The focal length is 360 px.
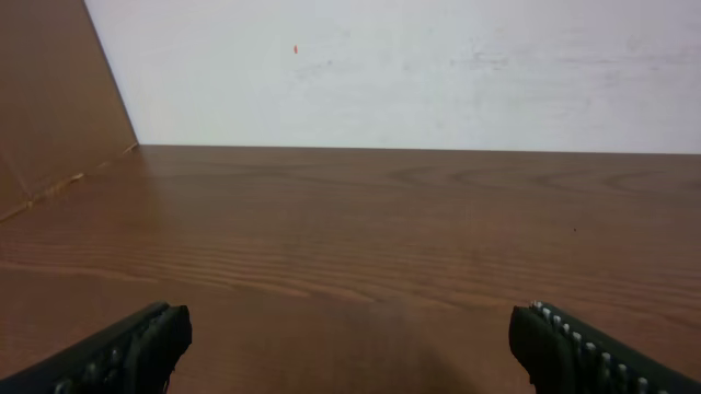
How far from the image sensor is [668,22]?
0.472 metres

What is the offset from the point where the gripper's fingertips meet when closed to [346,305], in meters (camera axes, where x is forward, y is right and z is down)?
(0.229, -0.005, 0.065)

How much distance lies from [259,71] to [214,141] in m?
0.171

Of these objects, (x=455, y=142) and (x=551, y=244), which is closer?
(x=551, y=244)

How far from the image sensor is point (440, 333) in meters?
0.293

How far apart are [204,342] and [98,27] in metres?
0.606

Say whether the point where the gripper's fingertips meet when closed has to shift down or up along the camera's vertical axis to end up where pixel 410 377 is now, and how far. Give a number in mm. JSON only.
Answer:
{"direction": "down", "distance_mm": 99}

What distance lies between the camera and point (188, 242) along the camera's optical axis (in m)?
0.420

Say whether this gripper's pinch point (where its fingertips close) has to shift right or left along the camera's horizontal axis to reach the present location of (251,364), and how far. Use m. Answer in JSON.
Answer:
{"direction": "left", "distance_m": 0.079}

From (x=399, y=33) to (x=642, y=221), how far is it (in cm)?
40.2

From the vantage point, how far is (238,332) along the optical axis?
1.000 feet

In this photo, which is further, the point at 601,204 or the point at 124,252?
the point at 601,204

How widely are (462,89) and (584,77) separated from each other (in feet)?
0.568

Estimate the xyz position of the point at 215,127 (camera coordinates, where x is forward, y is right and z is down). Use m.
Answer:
(0.663, -0.258, -0.130)

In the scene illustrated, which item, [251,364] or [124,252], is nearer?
[251,364]

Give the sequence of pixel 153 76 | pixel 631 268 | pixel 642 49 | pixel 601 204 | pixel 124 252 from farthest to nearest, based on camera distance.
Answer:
pixel 153 76, pixel 642 49, pixel 601 204, pixel 124 252, pixel 631 268

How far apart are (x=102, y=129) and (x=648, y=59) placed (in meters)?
0.879

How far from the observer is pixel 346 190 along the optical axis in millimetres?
504

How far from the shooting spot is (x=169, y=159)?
641 millimetres

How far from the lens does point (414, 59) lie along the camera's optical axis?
54.7 centimetres

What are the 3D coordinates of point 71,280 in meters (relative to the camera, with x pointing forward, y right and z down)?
(0.371, -0.297, 0.088)

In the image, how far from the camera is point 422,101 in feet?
1.890

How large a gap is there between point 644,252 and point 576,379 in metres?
0.384

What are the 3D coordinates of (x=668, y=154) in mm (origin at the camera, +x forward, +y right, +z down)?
(548, 490, -66)

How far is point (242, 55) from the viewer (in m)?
0.588

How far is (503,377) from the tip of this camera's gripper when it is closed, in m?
0.220

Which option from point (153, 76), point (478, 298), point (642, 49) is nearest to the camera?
point (478, 298)
